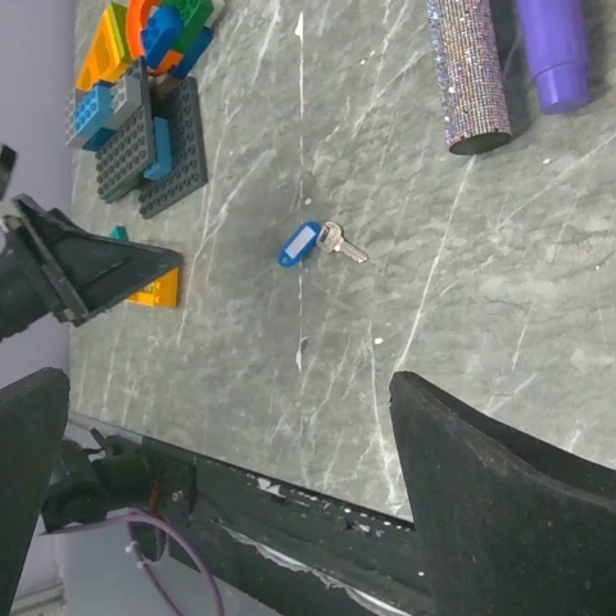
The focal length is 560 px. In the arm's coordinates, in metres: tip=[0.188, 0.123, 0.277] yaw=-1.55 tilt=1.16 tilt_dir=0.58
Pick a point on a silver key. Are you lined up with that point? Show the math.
Silver key: pixel (330, 240)
Spot straight below the gripper: (599, 344)
Gap right in the picture ≈ -0.202 m
Gap up in the picture ≈ 0.081 m
Picture right, in the arm's axes = (cos(yaw), sin(yaw)) = (cos(-1.55), sin(-1.55)) = (0.021, -1.000)
Picture up, in the arm's axes = (-sin(yaw), cos(yaw)) = (1.000, 0.021)
Move = gap right × picture right + gap up × picture up = -0.202 × (0.021, -1.000) + 0.081 × (1.000, 0.021) = (0.077, 0.204) m
New position = tip + move = (0.188, 0.123) + (0.077, 0.204) = (0.265, 0.327) m
Distance to move = √(0.077² + 0.204²) = 0.218 m
Lined up (within 0.02 m)? 0.218 ≥ 0.02, so no
